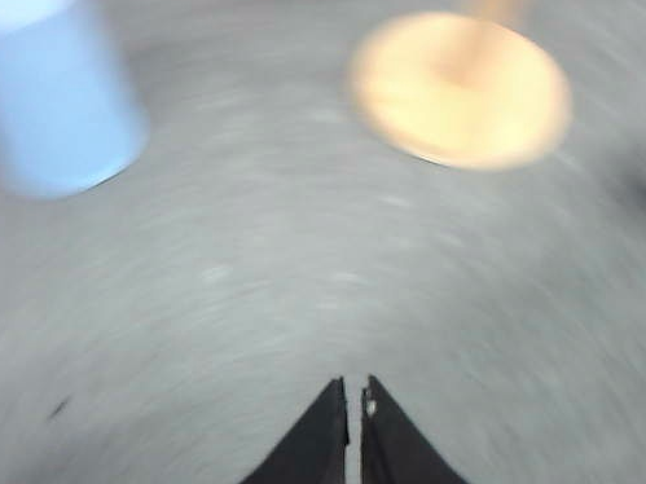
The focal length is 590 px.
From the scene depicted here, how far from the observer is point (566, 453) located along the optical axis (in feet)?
0.969

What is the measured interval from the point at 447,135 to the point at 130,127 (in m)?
0.214

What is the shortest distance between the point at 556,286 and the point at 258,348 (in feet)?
0.598

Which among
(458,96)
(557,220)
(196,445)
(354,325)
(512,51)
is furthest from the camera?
(512,51)

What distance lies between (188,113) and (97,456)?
23.5 cm

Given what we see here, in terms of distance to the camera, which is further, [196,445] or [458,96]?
[458,96]

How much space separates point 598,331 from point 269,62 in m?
0.300

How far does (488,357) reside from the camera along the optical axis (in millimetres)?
325

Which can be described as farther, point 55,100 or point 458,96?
point 458,96

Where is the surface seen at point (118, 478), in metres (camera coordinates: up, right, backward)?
(-0.113, -0.098, -0.286)

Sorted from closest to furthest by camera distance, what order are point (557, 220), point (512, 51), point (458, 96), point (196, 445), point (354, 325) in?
point (196, 445)
point (354, 325)
point (557, 220)
point (458, 96)
point (512, 51)

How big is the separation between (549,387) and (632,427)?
0.150 feet

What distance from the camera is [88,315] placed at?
1.097 feet

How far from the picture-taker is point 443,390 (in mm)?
314

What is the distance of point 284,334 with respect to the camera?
33.0 cm

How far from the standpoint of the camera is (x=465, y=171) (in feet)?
1.313

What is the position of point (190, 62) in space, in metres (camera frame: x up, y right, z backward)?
(0.134, -0.098, -0.451)

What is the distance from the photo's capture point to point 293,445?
0.096m

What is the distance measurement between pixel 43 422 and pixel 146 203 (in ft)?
0.464

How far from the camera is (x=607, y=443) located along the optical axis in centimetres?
29.8

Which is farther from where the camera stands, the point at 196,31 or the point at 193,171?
the point at 196,31

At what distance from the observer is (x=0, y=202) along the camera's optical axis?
37.7 centimetres

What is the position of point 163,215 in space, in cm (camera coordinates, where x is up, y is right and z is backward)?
(1.6, -9.9, -37.4)
